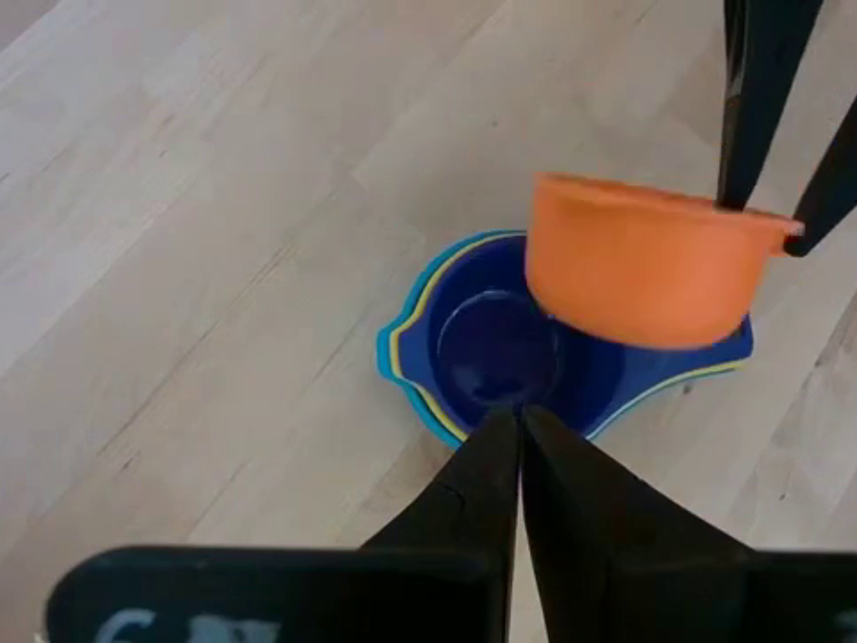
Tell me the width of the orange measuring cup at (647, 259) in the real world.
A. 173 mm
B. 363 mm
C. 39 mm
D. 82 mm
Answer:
C
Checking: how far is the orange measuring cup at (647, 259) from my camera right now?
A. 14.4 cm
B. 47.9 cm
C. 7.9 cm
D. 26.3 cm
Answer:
A
